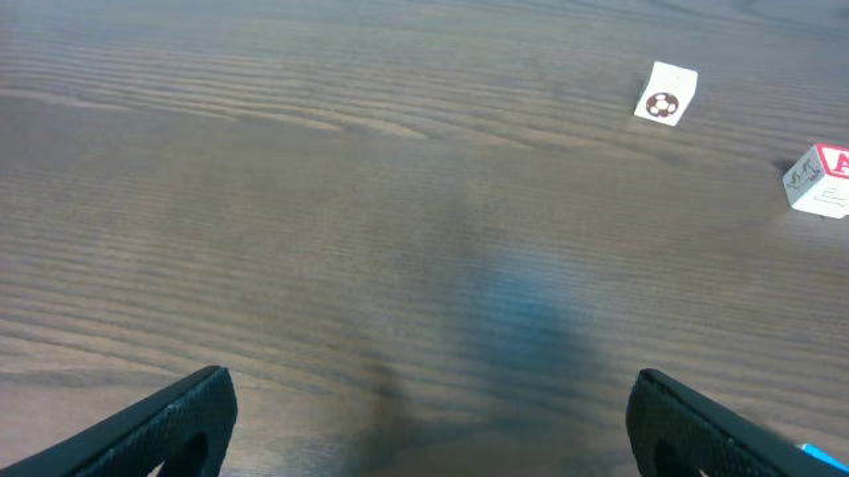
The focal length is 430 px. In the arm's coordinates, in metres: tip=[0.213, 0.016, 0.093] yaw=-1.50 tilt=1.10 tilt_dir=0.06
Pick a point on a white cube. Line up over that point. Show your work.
White cube: pixel (817, 176)
Where the gripper would land: (416, 471)
Gap right in the picture ≈ 0.234 m
Gap up in the picture ≈ 0.155 m
Picture right, in the arm's axes = (cos(yaw), sin(yaw)) = (cos(-1.50), sin(-1.50)) = (0.071, -0.997)
Picture up, in the arm's axes = (-sin(yaw), cos(yaw)) = (0.997, 0.071)
Move = gap right * picture right + gap up * picture up = 0.234 * (0.071, -0.997) + 0.155 * (0.997, 0.071) = (0.171, -0.222) m
Target = tip + move = (0.213, 0.016) + (0.171, -0.222) = (0.384, -0.206) m
Distance to move = sqrt(0.171^2 + (-0.222)^2) = 0.280 m
Lined up already (within 0.02 m)? 0.280 >= 0.02, so no
